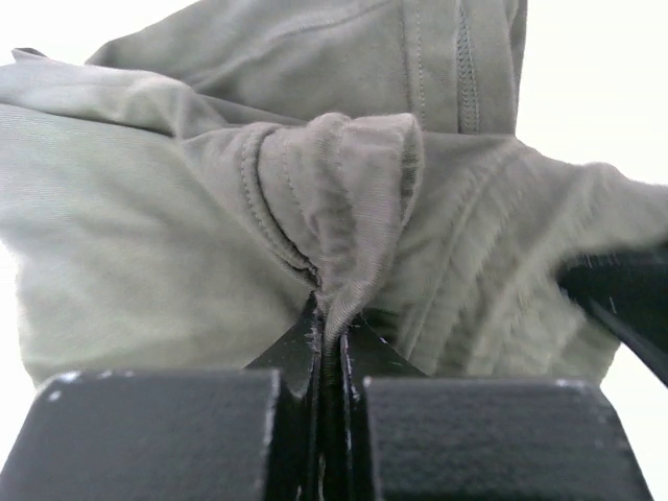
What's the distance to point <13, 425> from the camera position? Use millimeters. 264
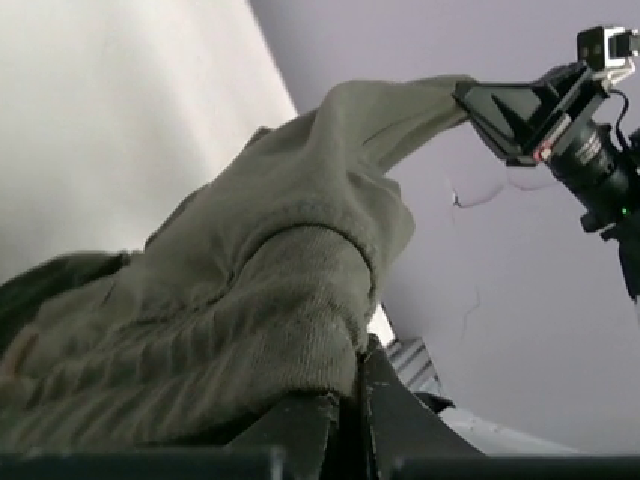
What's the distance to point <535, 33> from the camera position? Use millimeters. 822
